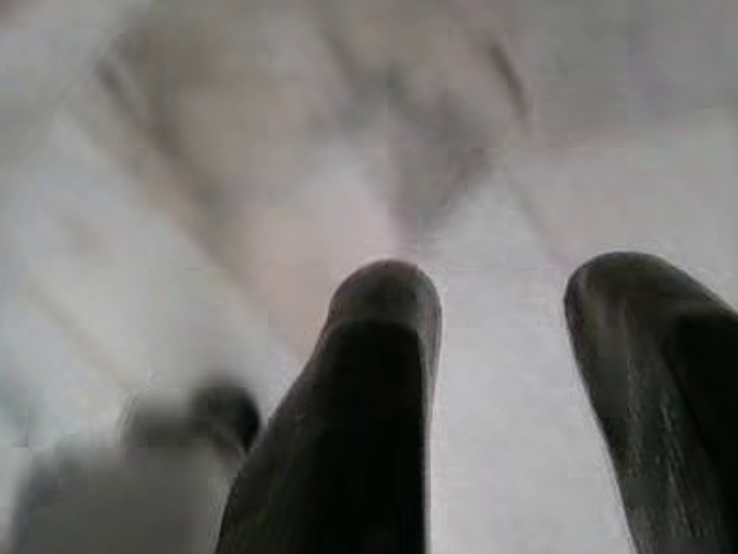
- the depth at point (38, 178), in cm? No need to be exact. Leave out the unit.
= 63
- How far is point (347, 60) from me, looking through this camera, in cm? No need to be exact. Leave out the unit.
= 65
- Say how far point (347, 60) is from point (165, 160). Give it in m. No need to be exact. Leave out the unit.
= 0.18
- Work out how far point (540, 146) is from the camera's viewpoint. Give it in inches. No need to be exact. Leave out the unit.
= 26
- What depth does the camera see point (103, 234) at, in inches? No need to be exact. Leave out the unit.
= 25
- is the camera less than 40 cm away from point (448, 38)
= no
